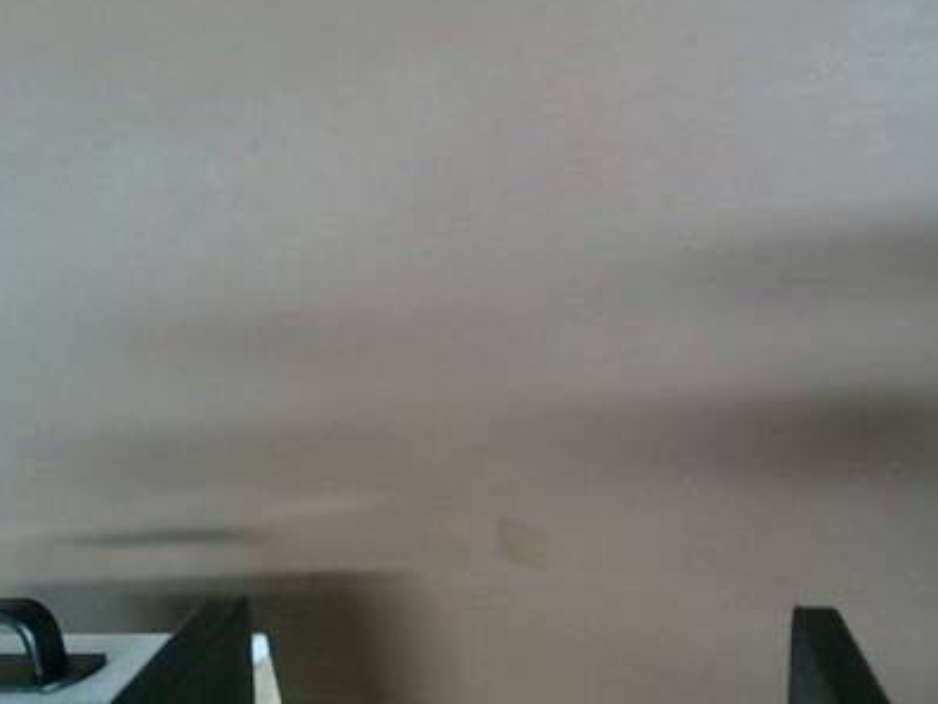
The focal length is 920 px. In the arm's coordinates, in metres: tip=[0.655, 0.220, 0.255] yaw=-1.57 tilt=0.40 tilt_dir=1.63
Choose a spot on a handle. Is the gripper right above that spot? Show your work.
Handle: at (34, 624)
Spot straight below the gripper: (790, 350)
Offset right in the picture ≈ -0.294 m
Offset up in the picture ≈ -0.112 m
Picture right, in the arm's axes = (cos(yaw), sin(yaw)) = (cos(-1.57), sin(-1.57)) = (0.001, -1.000)
Picture up, in the arm's axes = (-sin(yaw), cos(yaw)) = (1.000, 0.001)
Move = offset right · picture right + offset up · picture up = -0.294 · (0.001, -1.000) + (-0.112) · (1.000, 0.001) = (-0.112, 0.294) m
Goal = tip + move = (0.655, 0.220) + (-0.112, 0.294) = (0.543, 0.514) m
Length of the move = √((-0.112)² + 0.294²) = 0.315 m
Lined up (within 0.02 m)? 0.315 ≥ 0.02, so no
